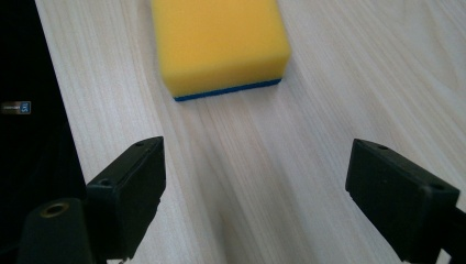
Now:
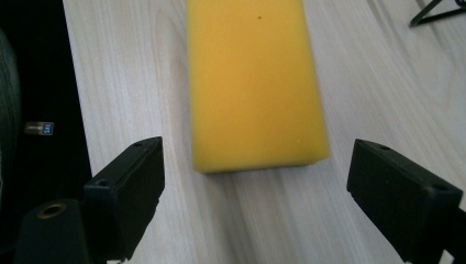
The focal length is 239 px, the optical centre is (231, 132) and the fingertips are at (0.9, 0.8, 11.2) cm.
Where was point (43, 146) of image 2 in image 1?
[23, 124]
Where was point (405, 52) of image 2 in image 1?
out of view
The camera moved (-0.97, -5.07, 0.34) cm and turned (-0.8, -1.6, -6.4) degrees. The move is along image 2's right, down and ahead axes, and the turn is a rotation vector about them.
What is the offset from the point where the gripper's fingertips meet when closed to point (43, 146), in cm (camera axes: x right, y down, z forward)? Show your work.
Match in image 1: (23, 124)
Lens distortion: small
Corrected for the turn = (23, 124) rotated by (0.8, 1.6, 6.4) degrees = (37, 99)
Parallax in y = 99 - 146 = -47 px
Pixels from centre = 99 - 132 = -33 px
Depth = (focal length × move down - pixels from centre × move ahead) / parallax = (239 × (-5.07) - (-33) × 0.34) / (-47) = (-1211.73 - (-11.22)) / (-47) = -1200.51 / (-47) = 25.5 cm
Right of the camera ≈ -20.3 cm
Down from the camera ≈ 1.5 cm
From the fingertips = (right, down, depth) - fingertips = (-20.3, 1.5, 25.5) - (0.9, 0.8, 11.2) = (-21.2, 0.7, 14.3) cm
Between the fingers? no
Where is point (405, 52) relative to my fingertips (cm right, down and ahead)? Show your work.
Match in image 1: out of view, so can't triangulate
Depth ≈ 16.8 cm
Right of the camera = (x - centre x) × depth / focal length = (405 - 231) × 16.8 / 239 = 12.2 cm
Down from the camera = (y - centre y) × depth / focal length = (52 - 132) × 16.8 / 239 = -5.6 cm
From the fingertips = (right, down, depth) - fingertips = (12.2, -5.6, 16.8) - (0.9, 0.8, 11.2) = (11.3, -6.4, 5.6) cm
Between the fingers? no
